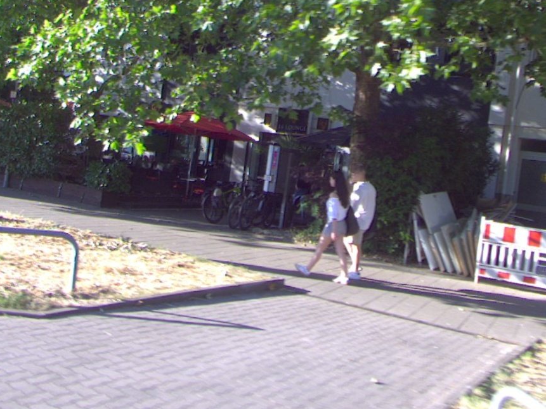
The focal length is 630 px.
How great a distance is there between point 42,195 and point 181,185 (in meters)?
4.95

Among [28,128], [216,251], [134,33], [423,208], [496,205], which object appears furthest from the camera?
[28,128]

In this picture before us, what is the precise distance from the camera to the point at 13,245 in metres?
7.74

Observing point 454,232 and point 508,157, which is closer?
point 454,232

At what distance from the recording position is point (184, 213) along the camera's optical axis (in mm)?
17164

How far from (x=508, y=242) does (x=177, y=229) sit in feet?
21.4

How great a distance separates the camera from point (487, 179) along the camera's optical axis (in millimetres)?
15283

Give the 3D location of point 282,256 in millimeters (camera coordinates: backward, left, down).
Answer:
(-11088, -172, 880)

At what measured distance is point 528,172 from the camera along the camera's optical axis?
55.3 feet

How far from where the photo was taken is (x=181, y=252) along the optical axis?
10.2 meters

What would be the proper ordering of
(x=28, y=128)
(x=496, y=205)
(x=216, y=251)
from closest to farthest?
(x=216, y=251) < (x=496, y=205) < (x=28, y=128)

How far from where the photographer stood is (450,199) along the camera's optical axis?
1329 cm

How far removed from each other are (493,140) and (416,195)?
6.42m

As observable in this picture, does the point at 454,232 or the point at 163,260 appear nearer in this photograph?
the point at 163,260

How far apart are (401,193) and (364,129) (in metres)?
1.38

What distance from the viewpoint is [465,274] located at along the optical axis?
36.7ft

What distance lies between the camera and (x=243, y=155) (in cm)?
2129

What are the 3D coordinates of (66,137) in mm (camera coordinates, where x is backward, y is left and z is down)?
(-15238, 5030, -1583)

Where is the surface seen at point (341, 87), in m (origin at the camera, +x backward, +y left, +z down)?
(-19.16, -2.12, -3.49)

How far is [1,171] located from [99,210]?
14.5 ft

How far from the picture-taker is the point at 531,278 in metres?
10.4

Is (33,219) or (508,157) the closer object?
(33,219)

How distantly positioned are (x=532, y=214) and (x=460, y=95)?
3675mm
